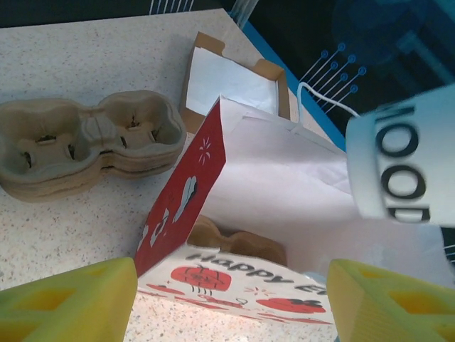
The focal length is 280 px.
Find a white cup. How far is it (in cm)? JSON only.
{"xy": [400, 145], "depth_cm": 12.7}
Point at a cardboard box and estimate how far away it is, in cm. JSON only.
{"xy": [264, 68], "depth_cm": 61.5}
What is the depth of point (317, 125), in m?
0.67
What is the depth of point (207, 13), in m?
0.69
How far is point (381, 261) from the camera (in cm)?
26.4
